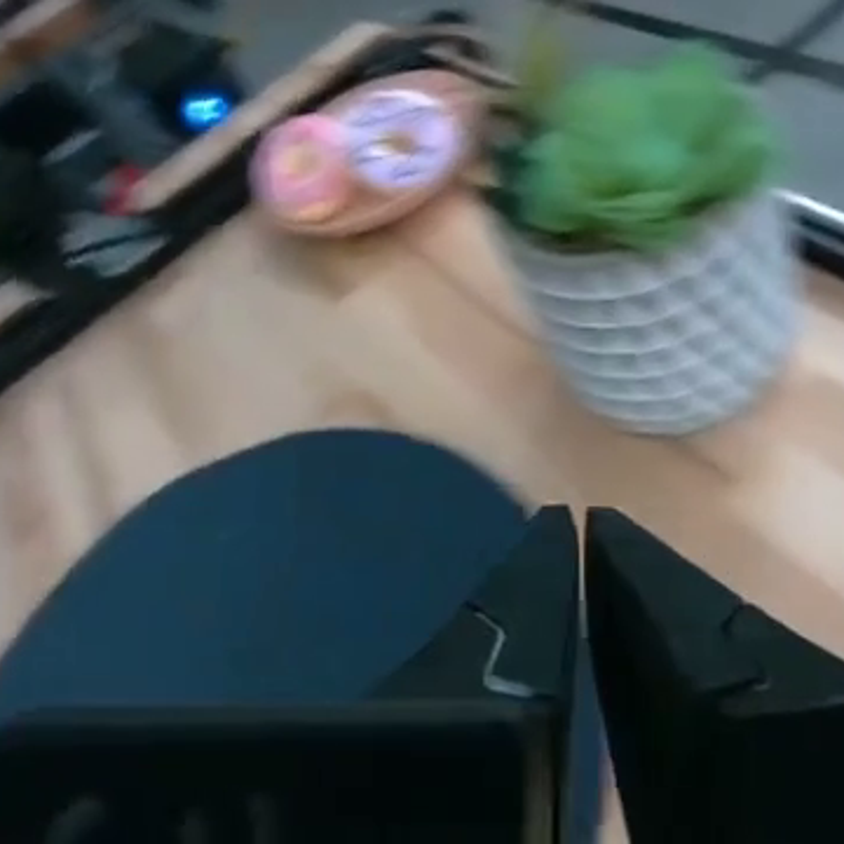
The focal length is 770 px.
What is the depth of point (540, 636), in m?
0.068
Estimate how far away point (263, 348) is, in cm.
55.8
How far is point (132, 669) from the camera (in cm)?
42.3
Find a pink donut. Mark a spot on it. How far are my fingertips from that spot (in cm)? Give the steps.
Where the fingertips would meet: pixel (592, 548), depth: about 10.9 cm
Pink donut: pixel (301, 177), depth: about 60.4 cm
Forward = object depth - fingertip depth = 60.4 - 10.9 = 49.5 cm
Right of the fingertips: about -18.3 cm
Down from the fingertips: about -21.0 cm
Distance = sqrt(forward^2 + right^2 + down^2) = sqrt(49.5^2 + (-18.3)^2 + (-21.0)^2) = 56.8 cm
